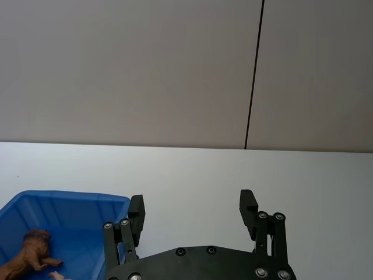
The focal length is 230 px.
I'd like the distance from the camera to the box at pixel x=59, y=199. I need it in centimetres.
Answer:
~34.2 centimetres
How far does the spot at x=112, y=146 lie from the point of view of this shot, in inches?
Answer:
~23.3 inches
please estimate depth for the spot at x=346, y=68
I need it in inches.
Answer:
~18.0 inches
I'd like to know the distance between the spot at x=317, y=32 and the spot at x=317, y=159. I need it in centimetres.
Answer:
~27.3 centimetres
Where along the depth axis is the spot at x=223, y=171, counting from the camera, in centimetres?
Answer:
~50.0 centimetres
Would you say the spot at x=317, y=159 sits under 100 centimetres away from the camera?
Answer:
yes
